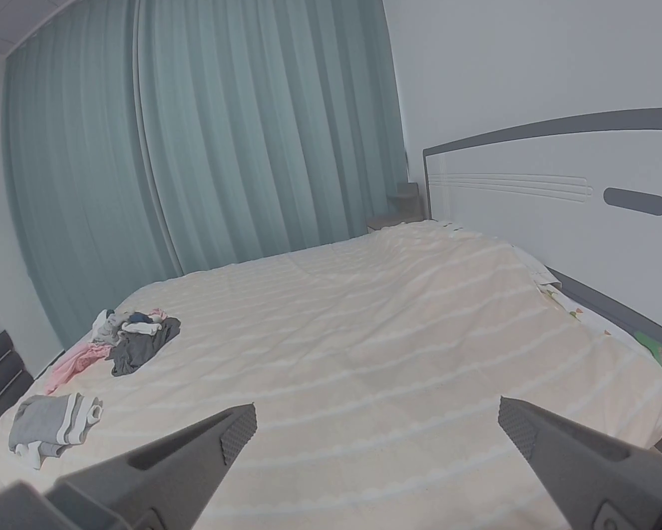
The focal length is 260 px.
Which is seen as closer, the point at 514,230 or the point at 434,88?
the point at 514,230

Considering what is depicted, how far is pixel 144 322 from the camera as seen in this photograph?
0.792 metres

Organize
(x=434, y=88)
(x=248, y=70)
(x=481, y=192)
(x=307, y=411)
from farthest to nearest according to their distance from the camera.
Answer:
1. (x=248, y=70)
2. (x=434, y=88)
3. (x=481, y=192)
4. (x=307, y=411)

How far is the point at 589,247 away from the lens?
1.419 ft

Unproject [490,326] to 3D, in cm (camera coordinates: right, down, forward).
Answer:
(32.4, 12.7, 45.6)

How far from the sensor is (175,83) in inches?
56.46

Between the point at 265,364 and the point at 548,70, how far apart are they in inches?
40.42

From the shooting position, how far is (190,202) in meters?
1.682

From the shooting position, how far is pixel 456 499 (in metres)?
0.210

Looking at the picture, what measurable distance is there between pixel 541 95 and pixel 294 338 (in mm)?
938

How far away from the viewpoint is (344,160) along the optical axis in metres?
1.748

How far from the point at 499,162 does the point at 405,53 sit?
1.138 metres

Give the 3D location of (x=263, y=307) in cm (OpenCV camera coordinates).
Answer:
(-23.6, 14.6, 88.4)

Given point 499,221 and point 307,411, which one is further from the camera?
point 499,221

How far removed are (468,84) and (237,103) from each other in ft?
4.607

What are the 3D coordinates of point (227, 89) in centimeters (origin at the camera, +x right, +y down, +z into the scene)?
(-71.4, -115.0, 149.3)

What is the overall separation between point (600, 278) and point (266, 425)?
80.1 centimetres

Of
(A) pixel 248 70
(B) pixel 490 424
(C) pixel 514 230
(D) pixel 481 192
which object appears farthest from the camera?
(A) pixel 248 70

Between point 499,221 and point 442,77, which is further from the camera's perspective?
point 442,77

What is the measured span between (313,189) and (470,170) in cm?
107.3

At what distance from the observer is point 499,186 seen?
0.780m

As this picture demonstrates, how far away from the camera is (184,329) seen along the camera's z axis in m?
0.867

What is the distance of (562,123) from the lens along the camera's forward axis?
0.435 m
